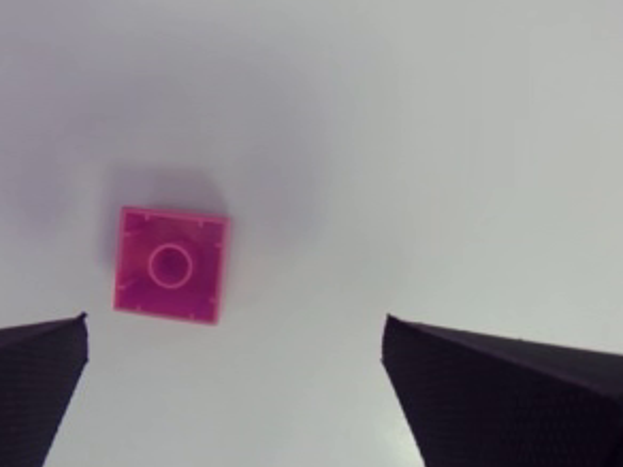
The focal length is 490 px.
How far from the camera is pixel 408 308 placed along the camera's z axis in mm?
163

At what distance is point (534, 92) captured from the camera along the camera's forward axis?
16.0 centimetres

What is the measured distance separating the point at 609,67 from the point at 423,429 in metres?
0.160

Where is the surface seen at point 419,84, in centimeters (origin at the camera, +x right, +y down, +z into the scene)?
(3.8, -5.0, 15.7)

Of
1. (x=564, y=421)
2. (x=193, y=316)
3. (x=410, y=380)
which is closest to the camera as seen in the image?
(x=564, y=421)

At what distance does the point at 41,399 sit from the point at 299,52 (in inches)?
5.06

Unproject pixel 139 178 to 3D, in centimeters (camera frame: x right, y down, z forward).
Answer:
(-5.7, -1.8, 15.3)

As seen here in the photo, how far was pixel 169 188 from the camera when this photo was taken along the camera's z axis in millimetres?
154

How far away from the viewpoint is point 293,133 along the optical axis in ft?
0.510

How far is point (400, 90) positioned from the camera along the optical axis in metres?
0.157

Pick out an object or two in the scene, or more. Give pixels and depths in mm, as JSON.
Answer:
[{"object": "reddish brick", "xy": [171, 263], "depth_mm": 139}]

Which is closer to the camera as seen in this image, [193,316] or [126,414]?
[193,316]

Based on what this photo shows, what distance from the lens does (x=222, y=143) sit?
0.154m

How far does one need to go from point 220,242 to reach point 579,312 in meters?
0.139

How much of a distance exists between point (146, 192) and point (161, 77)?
0.129 feet

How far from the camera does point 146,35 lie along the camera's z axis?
5.86 inches

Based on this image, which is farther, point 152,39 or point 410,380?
point 152,39

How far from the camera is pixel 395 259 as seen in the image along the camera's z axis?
16.2cm
